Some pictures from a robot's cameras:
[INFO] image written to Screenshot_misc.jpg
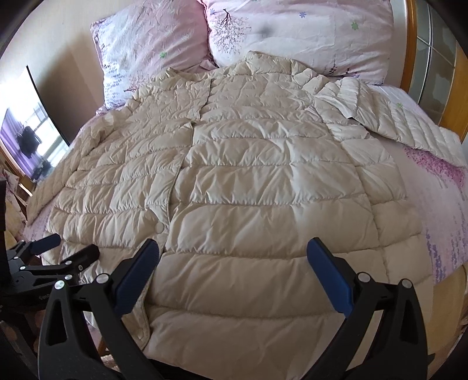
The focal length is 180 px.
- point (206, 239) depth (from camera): 0.124 m
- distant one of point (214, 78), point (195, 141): point (214, 78)
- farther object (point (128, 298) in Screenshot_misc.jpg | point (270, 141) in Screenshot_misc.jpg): point (270, 141) in Screenshot_misc.jpg
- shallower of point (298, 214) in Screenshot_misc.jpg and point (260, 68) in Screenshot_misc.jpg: point (298, 214) in Screenshot_misc.jpg
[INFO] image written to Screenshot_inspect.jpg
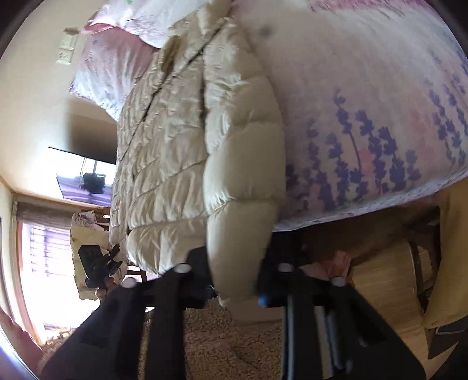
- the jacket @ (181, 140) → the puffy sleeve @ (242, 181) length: 0.117 m
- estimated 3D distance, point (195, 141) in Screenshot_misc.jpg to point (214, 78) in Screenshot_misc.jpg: 0.265 m
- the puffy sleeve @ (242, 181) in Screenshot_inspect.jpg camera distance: 0.091 m
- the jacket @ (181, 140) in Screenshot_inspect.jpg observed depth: 0.179 m
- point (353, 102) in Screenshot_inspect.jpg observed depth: 0.082 m
